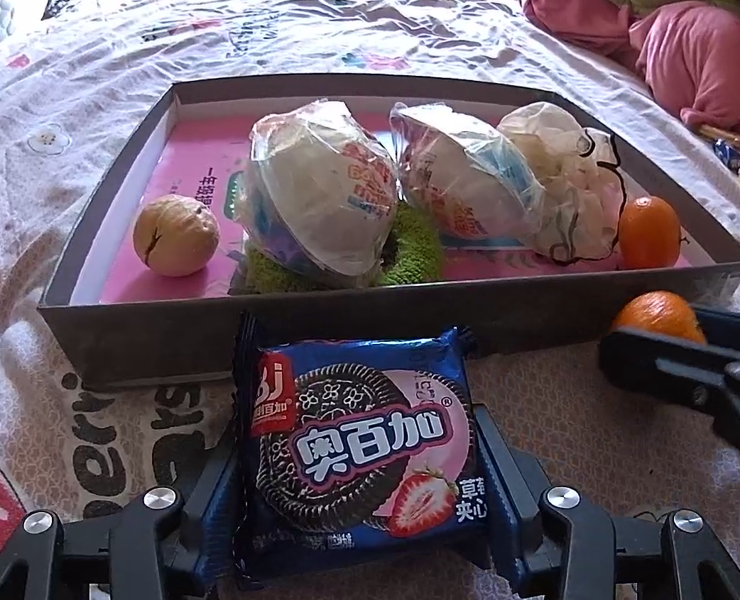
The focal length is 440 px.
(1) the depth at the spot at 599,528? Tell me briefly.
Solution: Approximately 66 mm.
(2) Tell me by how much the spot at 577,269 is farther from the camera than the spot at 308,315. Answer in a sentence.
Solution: It's 62 mm deeper.
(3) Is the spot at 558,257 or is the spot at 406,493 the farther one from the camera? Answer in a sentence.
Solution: The more distant is the spot at 558,257.
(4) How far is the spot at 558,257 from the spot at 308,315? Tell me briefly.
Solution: ~120 mm
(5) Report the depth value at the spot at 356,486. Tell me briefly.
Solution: Somewhere near 88 mm.
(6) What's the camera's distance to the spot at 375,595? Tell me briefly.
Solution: Estimated at 94 mm.
